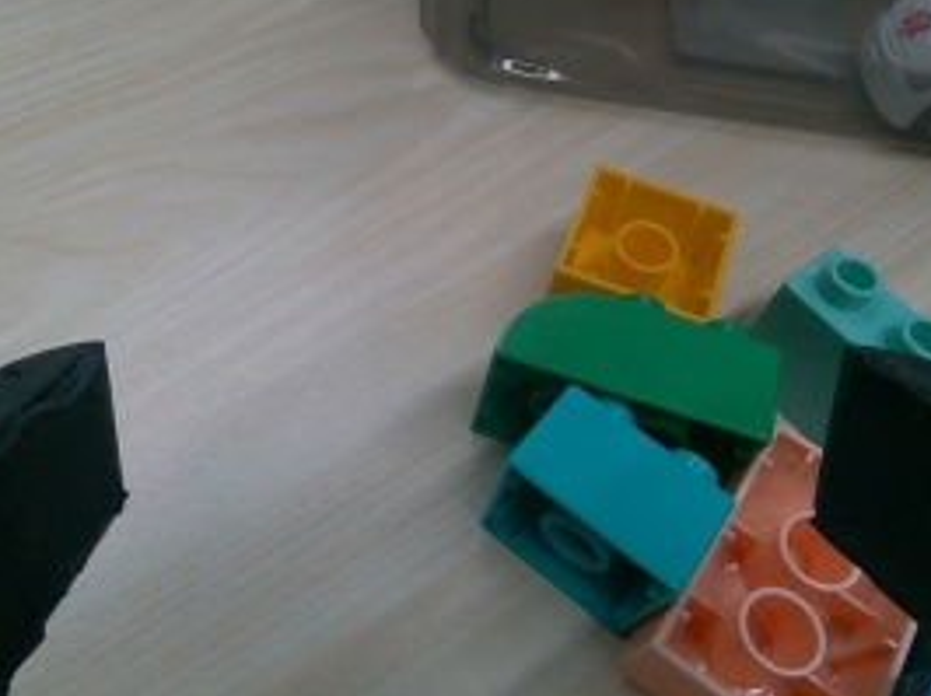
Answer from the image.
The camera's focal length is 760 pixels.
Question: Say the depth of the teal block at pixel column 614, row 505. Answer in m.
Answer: 0.117 m.

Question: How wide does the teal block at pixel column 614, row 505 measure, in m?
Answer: 0.032 m.

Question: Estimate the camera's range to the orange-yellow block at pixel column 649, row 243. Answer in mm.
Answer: 161 mm.

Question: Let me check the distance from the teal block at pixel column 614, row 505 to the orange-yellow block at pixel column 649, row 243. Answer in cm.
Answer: 6.7 cm.

